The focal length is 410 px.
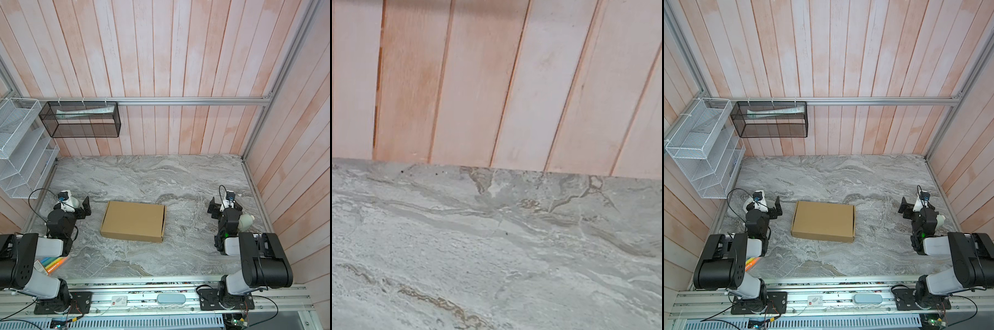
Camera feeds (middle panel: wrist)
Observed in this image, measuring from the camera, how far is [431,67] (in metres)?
0.453

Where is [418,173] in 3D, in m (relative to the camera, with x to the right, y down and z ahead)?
(-0.085, 0.008, 0.456)

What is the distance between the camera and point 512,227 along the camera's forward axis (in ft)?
1.325

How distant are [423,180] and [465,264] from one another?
0.429ft

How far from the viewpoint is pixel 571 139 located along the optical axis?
0.526 metres

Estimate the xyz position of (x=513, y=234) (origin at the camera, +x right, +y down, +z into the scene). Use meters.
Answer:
(0.013, 0.060, 0.396)

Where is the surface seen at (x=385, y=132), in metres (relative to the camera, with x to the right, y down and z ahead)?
(-0.124, -0.036, 0.464)

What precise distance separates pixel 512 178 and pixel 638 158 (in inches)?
6.09

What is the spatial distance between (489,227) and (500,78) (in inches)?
6.30

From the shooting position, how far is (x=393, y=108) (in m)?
0.457

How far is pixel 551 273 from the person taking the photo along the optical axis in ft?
1.177

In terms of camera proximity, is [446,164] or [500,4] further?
[446,164]

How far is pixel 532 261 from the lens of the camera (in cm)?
36.6

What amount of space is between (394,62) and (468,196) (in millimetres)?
151

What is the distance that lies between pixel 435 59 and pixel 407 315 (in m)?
0.265

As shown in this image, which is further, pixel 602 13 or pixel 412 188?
pixel 602 13

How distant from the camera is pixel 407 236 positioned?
1.163 feet

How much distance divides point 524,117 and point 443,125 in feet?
0.286

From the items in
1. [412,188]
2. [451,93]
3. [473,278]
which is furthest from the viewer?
[451,93]

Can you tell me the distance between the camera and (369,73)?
17.23 inches

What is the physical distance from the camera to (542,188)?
0.484 metres

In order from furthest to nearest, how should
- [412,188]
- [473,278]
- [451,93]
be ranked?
[451,93] > [412,188] > [473,278]
